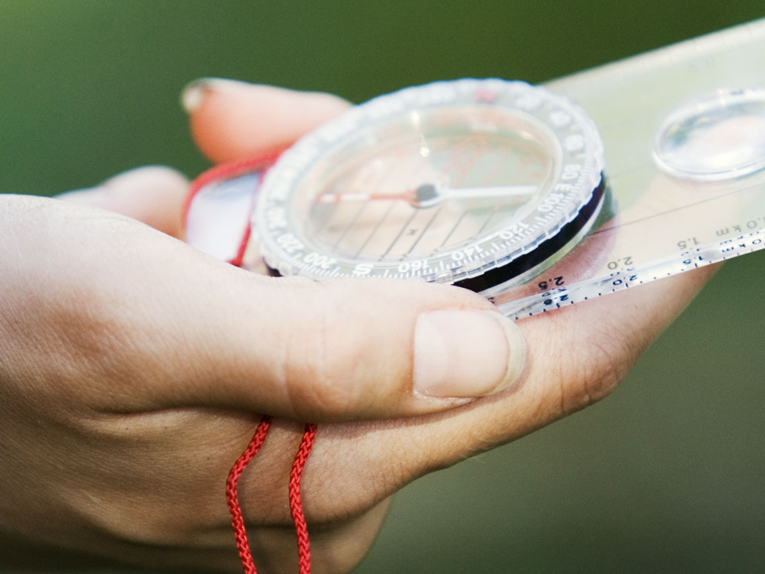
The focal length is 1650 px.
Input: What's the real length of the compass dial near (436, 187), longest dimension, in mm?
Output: 50 mm
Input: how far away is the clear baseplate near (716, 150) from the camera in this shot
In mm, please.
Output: 227 mm
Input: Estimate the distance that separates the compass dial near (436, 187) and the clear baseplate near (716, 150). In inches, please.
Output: 1.6 in
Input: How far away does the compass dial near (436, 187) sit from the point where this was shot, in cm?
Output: 23.5 cm
